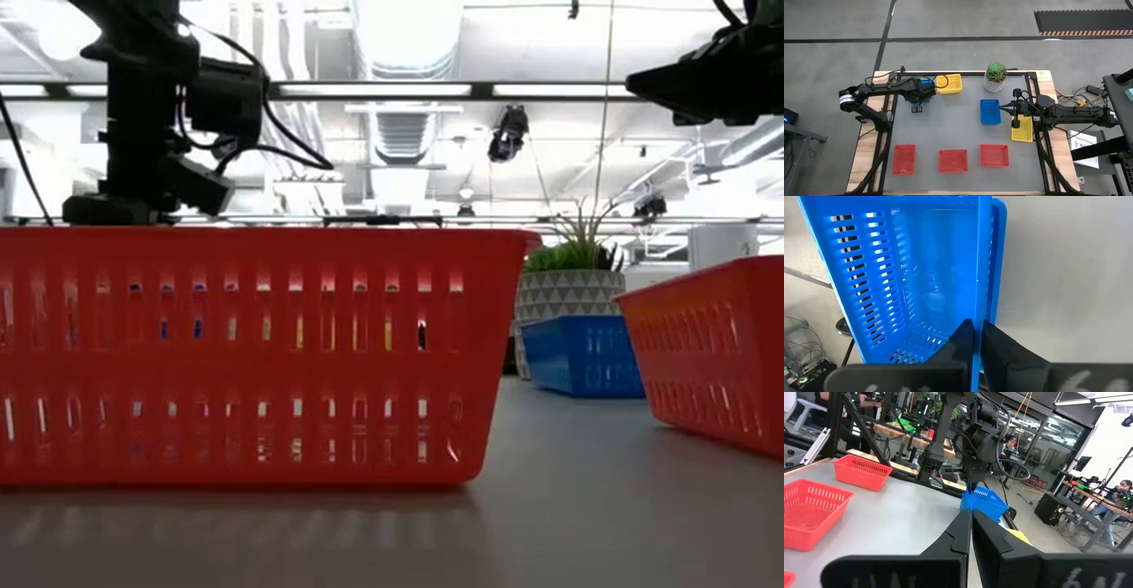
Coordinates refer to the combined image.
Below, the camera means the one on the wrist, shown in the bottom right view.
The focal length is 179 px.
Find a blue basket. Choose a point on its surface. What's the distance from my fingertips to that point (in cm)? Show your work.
Where the fingertips would meet: pixel (974, 519), depth ≈ 10.9 cm
Blue basket: pixel (983, 504), depth ≈ 59.0 cm
Forward = object depth − fingertip depth = 59.0 − 10.9 = 48.1 cm
Right of the fingertips ≈ 7.7 cm
Down from the fingertips ≈ 3.2 cm
Total distance = √(forward² + right² + down²) = √(48.1² + 7.7² + 3.2²) = 48.8 cm
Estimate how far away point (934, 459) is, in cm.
68.0
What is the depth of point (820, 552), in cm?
30.5
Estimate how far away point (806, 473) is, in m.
0.50
